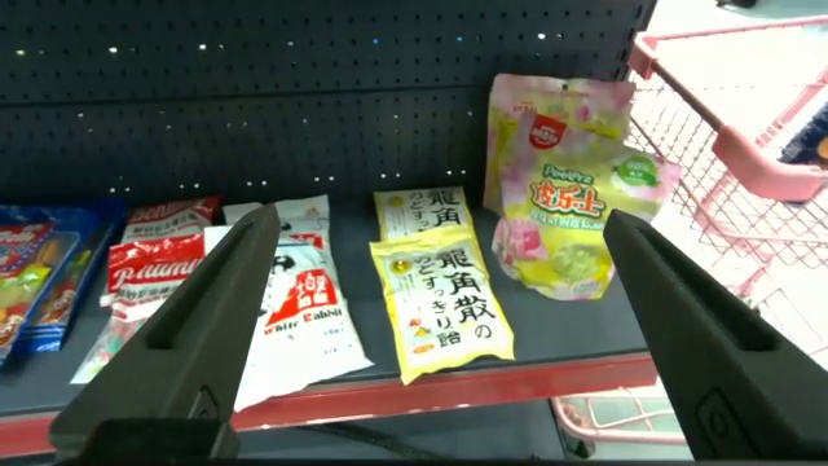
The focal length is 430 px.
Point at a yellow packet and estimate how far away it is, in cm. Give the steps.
Location: (449, 325)
Opposite edges: (388, 314), (490, 289)
Apparent span = √((490 − 388)² + (314 − 289)²) = 105 px
Actual span ≈ 11.9 cm
Distance = focal length × actual span ÷ apparent span = 430 × 11.9 ÷ 105 = 48.7 cm
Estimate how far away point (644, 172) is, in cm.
40.5
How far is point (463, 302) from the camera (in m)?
0.474
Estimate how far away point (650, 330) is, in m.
0.107
